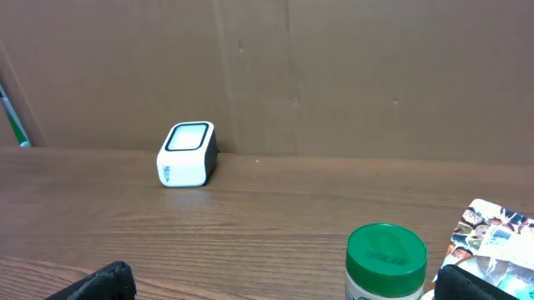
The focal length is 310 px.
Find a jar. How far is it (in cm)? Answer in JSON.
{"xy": [386, 249], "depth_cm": 25.0}
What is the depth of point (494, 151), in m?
0.552
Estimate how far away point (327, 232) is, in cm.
40.8
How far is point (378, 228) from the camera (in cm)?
27.5
